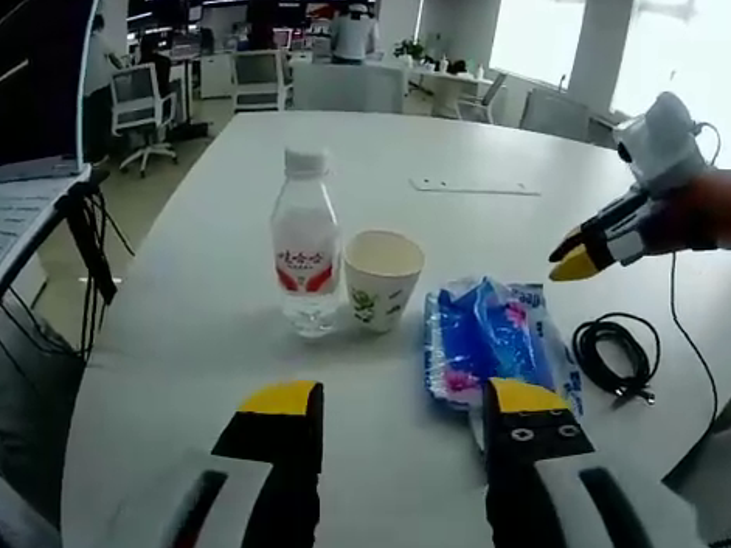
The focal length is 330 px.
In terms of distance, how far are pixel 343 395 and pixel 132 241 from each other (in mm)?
1965

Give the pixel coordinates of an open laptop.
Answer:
[22,149]

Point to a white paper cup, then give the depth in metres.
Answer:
(381, 278), 0.268 metres

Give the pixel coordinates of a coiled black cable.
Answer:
(616, 353)

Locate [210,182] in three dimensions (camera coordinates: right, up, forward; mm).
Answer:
(-294, 162, 546)

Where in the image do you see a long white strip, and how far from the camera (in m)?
(475, 187), 0.611 m

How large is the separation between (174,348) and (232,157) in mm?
501

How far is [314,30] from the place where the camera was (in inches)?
90.21

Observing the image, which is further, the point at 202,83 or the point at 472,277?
the point at 202,83

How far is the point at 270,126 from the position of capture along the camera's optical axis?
84.0 cm

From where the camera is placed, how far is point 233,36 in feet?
13.46

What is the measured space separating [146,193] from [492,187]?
2451mm

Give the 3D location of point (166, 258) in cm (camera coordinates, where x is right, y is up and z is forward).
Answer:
(-26.4, 1.4, 37.6)

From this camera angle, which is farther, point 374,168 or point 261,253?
point 374,168

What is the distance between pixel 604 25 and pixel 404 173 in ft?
10.10

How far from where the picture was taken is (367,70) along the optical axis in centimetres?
106.1

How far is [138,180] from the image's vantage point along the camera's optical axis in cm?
219.5

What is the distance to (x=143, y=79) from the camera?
1.83 m

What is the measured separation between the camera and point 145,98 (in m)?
1.93

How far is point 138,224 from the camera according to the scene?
174.3cm

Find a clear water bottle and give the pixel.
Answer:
(304, 244)

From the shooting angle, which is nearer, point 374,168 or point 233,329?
point 233,329

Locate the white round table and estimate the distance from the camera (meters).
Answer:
(363, 166), 0.641 meters
